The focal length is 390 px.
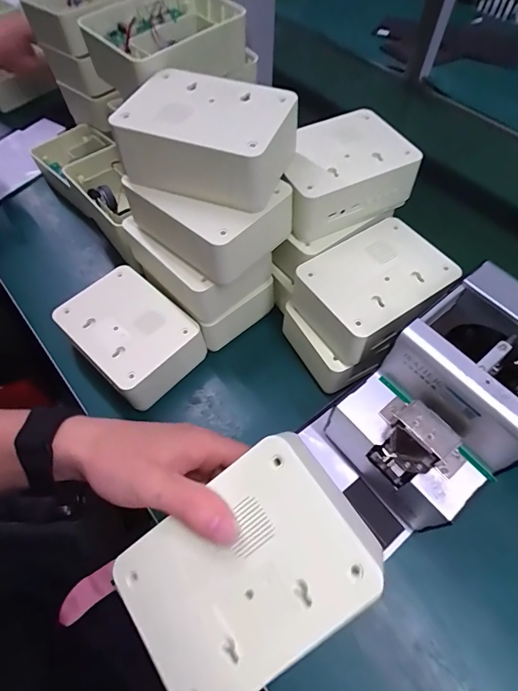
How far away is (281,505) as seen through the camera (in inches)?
9.16

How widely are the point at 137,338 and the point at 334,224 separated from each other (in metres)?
0.237

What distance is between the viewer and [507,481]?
385mm

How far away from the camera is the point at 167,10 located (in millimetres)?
409

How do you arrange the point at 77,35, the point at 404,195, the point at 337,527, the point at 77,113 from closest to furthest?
the point at 337,527 → the point at 404,195 → the point at 77,35 → the point at 77,113

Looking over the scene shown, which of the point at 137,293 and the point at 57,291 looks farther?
the point at 57,291

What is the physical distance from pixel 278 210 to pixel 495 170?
71.3 centimetres

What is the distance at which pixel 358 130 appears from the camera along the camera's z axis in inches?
15.78

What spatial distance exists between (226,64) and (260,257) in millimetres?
228

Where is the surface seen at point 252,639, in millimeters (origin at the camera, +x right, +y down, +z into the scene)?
(-4, 164, 223)

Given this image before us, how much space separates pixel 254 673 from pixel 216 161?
0.339m

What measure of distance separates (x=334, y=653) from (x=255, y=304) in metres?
0.336

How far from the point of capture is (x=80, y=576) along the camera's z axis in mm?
447

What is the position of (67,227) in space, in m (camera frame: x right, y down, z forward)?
(-0.279, -0.173, 0.569)

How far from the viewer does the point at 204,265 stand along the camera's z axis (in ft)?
1.191

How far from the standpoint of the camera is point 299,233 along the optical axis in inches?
15.57

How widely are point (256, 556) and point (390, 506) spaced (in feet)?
0.647

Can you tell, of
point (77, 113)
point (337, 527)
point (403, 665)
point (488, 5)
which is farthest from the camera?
point (488, 5)

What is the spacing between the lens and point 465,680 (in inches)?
12.52

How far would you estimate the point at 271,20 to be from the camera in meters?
0.453

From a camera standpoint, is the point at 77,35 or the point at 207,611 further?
the point at 77,35

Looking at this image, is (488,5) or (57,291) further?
(488,5)

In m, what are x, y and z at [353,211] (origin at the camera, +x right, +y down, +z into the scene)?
(0.097, -0.137, 0.393)
